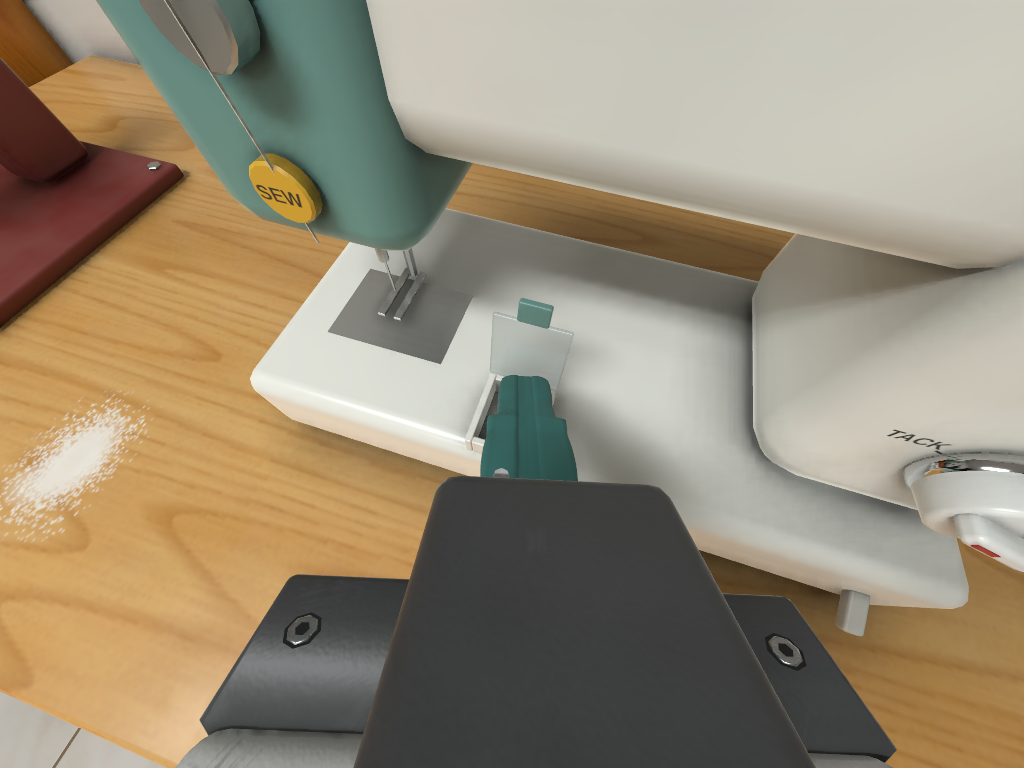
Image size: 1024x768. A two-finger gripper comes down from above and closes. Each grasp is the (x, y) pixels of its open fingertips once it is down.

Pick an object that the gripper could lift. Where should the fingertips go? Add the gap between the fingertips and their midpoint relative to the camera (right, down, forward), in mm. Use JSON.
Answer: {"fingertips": [[470, 338], [593, 349]], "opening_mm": 64, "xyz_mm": [10, -21, 194]}

